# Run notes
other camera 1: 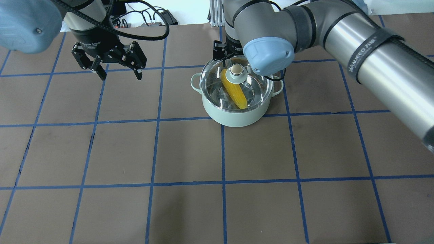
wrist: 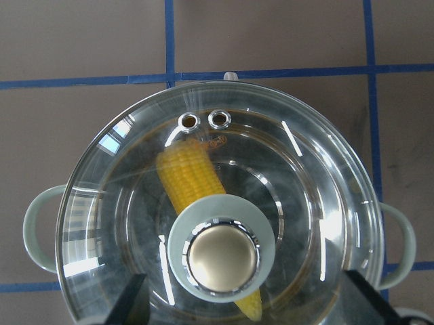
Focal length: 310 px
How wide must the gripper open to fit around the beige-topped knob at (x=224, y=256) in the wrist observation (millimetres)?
About 37 millimetres
